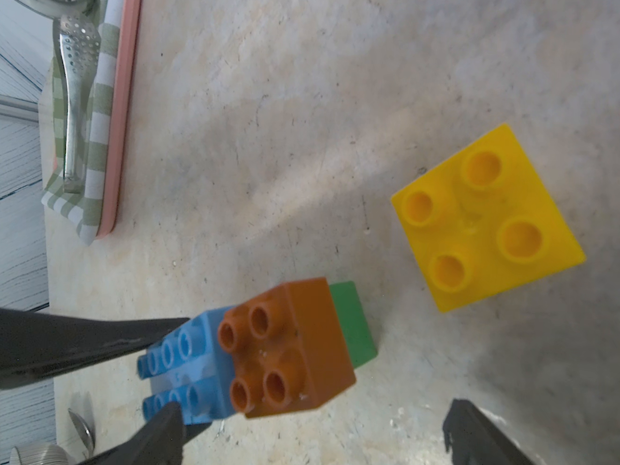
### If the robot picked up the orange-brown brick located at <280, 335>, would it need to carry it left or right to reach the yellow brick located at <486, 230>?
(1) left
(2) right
2

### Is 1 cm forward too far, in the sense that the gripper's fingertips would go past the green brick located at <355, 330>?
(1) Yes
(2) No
2

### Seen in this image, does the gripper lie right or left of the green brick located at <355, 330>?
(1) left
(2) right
1

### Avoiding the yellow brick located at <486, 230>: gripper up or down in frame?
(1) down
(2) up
1

